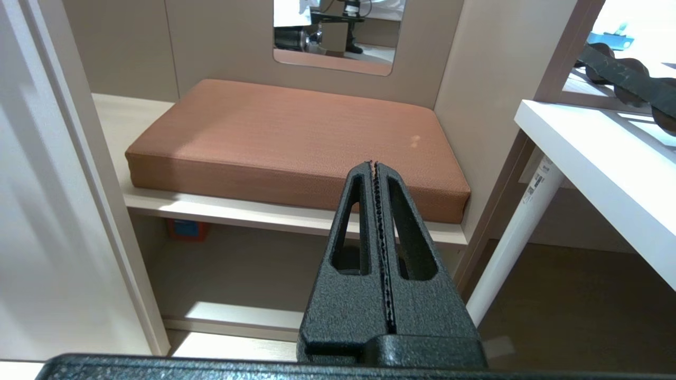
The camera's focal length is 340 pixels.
nearer of the brown bench cushion @ (296, 132) and the point at (125, 56):
the brown bench cushion @ (296, 132)
camera range to the point at (209, 106):
0.795 metres
viewer distance to the point at (33, 217):
0.523 metres
